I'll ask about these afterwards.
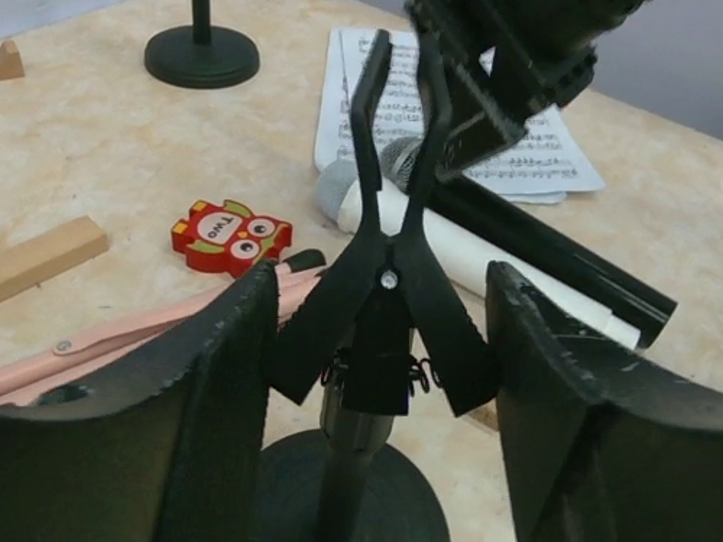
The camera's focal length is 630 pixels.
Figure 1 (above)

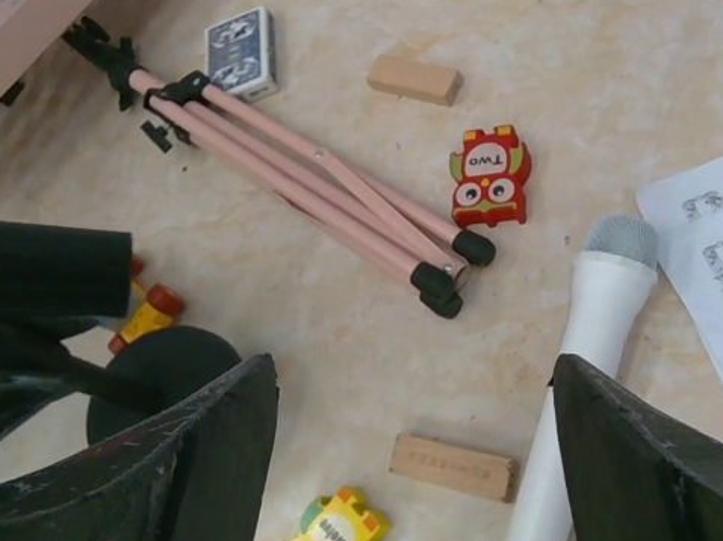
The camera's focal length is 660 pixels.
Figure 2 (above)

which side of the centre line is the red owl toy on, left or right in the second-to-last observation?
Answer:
left
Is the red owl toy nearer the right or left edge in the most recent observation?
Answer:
right
